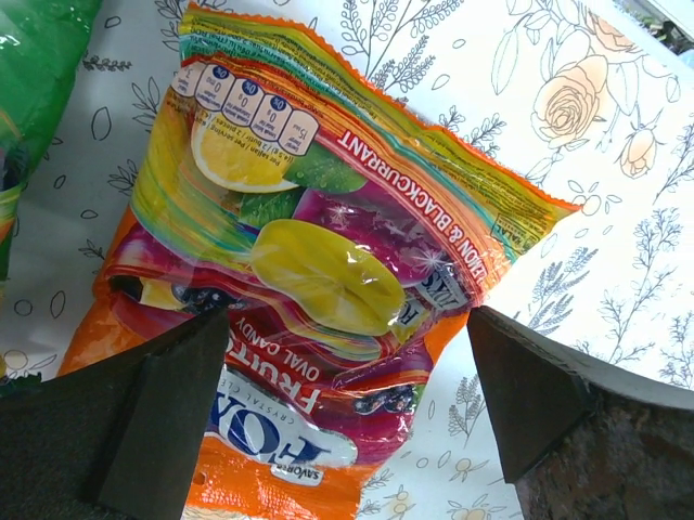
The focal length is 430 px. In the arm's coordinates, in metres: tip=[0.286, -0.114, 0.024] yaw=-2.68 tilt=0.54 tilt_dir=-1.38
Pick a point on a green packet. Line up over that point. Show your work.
Green packet: pixel (45, 35)
Spot straight below the gripper: (348, 317)
Gap right in the picture ≈ -0.075 m
Gap up in the picture ≈ 0.087 m
Picture right, in the arm's axes = (cos(yaw), sin(yaw)) = (cos(-2.68), sin(-2.68)) = (-0.895, -0.445)
Picture up, in the arm's axes = (-sin(yaw), cos(yaw)) = (0.445, -0.895)
Move = gap right × picture right + gap up × picture up = -0.075 × (-0.895, -0.445) + 0.087 × (0.445, -0.895) = (0.106, -0.044) m
Target = tip + move = (0.286, -0.114) + (0.106, -0.044) = (0.392, -0.158) m
Length of the move = √(0.106² + (-0.044)²) = 0.115 m
Lined up already (within 0.02 m)? 0.115 ≥ 0.02, so no
